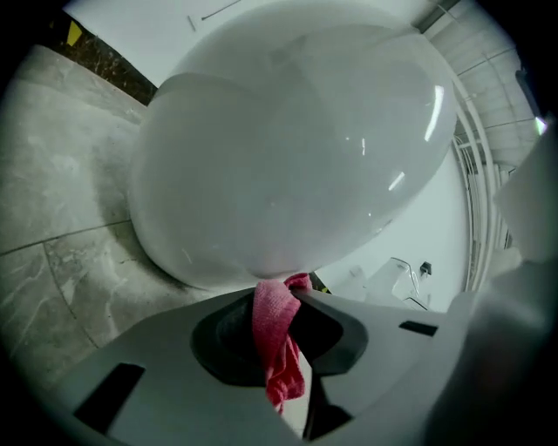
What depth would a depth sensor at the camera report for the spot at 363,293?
67.7 cm

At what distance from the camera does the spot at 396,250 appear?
88.3 cm

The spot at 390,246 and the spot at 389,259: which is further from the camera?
the spot at 390,246

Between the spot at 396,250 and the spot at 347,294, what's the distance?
56.8 cm

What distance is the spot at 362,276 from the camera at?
90.6 cm

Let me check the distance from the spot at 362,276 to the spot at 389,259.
27.7 cm

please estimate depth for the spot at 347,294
92.8 cm

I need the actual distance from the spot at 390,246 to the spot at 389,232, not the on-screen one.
13.2 cm

